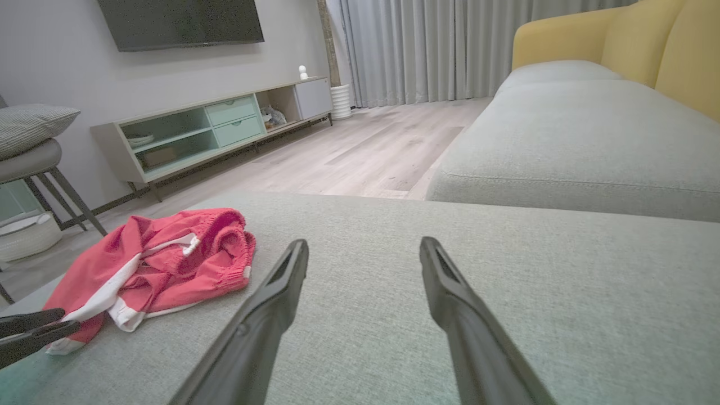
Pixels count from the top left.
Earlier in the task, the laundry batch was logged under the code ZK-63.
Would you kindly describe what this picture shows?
A gripper is positioned over a grey-green fabric surface with a crumpled red and white garment on it, in a living room with furniture in the background.
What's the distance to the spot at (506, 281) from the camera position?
20.5 centimeters
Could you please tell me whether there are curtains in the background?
Yes, there are grey curtains hanging in the background.
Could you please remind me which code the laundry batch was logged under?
It was ZK-63.
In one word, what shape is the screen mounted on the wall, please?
Rectangular
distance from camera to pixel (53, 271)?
119.7 centimeters
